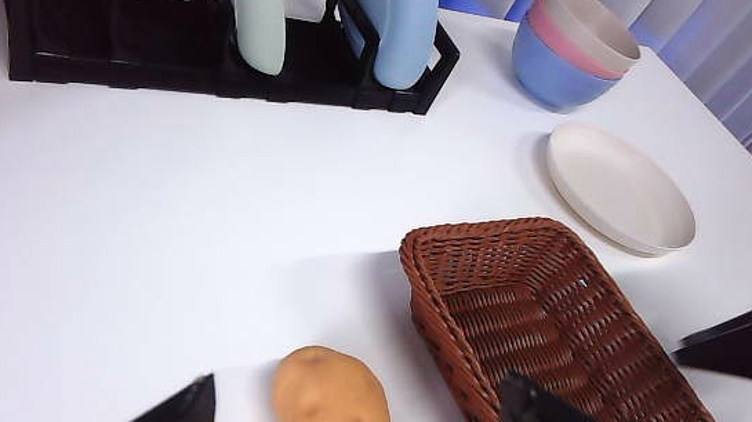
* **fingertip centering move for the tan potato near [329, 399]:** left 17 mm and down 117 mm
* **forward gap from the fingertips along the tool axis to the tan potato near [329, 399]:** 183 mm
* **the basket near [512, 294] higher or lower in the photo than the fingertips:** higher
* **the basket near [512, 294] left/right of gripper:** right
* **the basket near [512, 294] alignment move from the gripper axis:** right 131 mm and down 136 mm
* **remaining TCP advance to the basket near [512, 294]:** 380 mm
